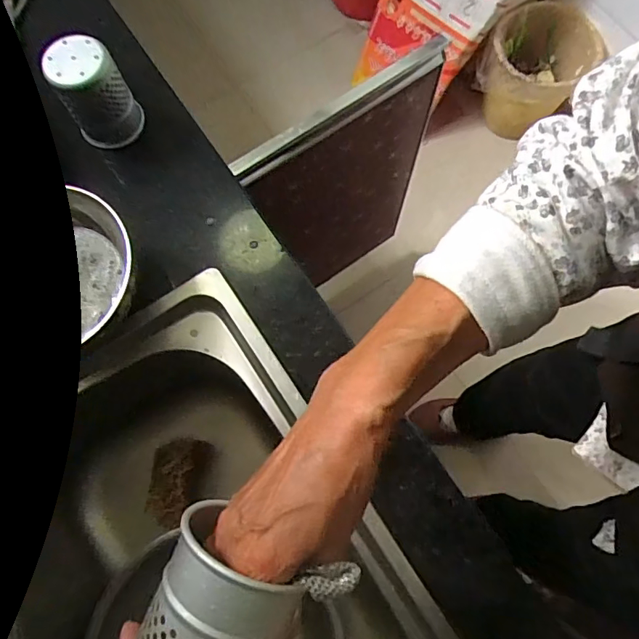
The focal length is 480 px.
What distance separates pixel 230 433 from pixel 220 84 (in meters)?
1.345

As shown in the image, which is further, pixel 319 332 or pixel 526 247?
pixel 319 332

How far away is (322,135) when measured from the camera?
0.669 meters

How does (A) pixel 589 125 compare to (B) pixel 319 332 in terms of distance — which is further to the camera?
(B) pixel 319 332

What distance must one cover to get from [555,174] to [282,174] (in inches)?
18.96

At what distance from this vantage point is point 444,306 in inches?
9.99

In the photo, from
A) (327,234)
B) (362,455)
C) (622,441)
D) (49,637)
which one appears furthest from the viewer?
(327,234)

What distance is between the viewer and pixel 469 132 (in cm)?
145.7

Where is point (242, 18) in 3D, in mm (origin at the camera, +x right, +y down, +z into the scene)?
(-226, -888, 1421)

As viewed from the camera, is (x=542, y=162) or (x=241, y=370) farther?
(x=241, y=370)

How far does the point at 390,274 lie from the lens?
52.04 inches

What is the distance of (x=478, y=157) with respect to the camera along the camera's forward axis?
147.4cm

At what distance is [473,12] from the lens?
1.183 m

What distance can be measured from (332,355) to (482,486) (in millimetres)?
928

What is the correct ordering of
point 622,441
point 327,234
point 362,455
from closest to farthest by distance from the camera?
point 362,455 < point 622,441 < point 327,234

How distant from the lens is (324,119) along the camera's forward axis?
634mm

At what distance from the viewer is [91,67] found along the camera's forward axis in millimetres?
484

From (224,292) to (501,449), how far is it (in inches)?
38.87

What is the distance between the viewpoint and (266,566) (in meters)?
0.215

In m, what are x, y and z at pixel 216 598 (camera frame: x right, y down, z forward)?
(-0.046, 0.123, 0.213)

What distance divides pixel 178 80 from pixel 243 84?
212mm

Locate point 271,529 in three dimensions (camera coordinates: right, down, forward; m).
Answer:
(-0.022, 0.097, 0.221)

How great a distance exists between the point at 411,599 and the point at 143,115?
587mm
